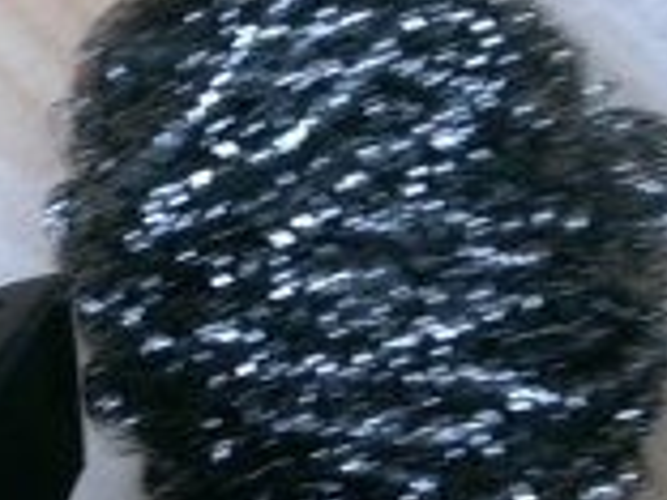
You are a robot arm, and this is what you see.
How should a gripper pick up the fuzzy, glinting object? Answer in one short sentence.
Close the jaws gently around its body so that they don't just snag the loose strands at its edge.
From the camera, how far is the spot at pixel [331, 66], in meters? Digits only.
0.072
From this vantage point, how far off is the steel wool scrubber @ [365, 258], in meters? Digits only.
0.070
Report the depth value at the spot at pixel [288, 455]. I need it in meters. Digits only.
0.071
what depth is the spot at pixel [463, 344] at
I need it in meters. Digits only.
0.070
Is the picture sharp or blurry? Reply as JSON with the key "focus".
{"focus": "blurry"}
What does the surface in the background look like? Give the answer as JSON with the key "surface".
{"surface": "pale, light beige and wood-like"}
